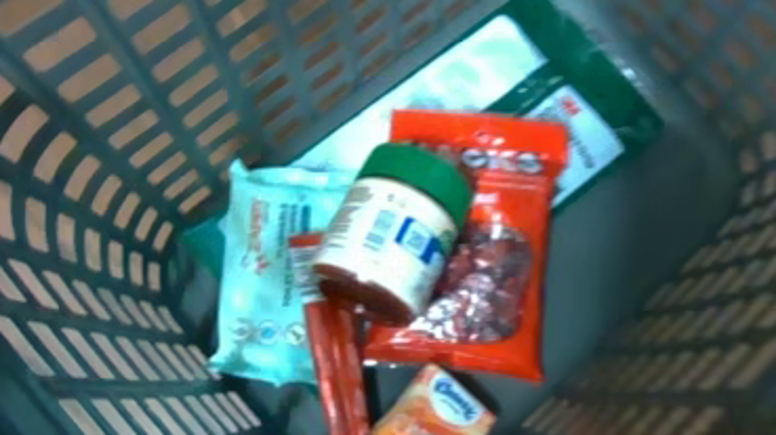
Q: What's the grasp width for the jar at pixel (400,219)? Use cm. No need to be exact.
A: 6 cm.
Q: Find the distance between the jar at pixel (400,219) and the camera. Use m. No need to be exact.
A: 0.36 m.
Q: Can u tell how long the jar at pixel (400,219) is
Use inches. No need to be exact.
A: 4 in.
